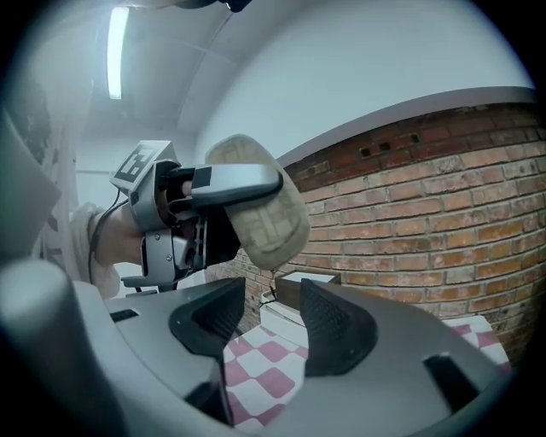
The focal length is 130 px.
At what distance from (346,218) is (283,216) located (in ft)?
1.404

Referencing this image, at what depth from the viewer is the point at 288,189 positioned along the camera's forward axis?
0.425 ft

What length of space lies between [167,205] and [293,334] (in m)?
0.459

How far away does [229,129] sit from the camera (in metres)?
0.889

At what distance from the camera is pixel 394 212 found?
0.336 meters

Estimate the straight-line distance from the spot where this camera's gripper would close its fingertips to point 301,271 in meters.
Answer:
0.453

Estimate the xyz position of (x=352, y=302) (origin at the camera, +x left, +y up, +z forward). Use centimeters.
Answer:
(-3.1, -3.4, 4.1)

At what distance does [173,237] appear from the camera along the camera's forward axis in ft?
0.380

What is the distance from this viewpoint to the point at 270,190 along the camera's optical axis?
0.125 m

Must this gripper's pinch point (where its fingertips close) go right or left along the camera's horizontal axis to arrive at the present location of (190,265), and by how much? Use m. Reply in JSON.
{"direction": "left", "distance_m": 0.089}

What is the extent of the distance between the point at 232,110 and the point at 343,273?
135.3 centimetres

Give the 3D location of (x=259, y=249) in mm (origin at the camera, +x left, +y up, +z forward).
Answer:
(14, -31, 123)

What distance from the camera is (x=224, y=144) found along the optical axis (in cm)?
13.9

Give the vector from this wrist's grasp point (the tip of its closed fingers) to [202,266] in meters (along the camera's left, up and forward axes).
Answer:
(0.085, -0.010, 0.041)

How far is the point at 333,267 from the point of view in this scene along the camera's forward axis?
48.1 centimetres

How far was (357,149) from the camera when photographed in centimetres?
41.8

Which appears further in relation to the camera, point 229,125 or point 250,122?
point 229,125

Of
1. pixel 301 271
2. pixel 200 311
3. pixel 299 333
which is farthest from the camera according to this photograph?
pixel 301 271

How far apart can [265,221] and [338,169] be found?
49.1 centimetres

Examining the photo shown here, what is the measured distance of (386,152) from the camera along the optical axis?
344 millimetres

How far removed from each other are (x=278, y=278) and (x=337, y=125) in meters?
0.566

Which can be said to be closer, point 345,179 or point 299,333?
point 299,333

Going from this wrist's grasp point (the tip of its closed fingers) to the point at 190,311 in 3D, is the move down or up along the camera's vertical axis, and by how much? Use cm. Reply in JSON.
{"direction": "up", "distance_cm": 2.1}

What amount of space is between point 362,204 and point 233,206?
46.5 centimetres

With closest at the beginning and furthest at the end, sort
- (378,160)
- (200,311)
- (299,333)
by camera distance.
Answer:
(200,311), (299,333), (378,160)

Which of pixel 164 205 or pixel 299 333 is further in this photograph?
pixel 299 333

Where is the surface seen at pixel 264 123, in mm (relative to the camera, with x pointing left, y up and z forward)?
(54, 497, 591)
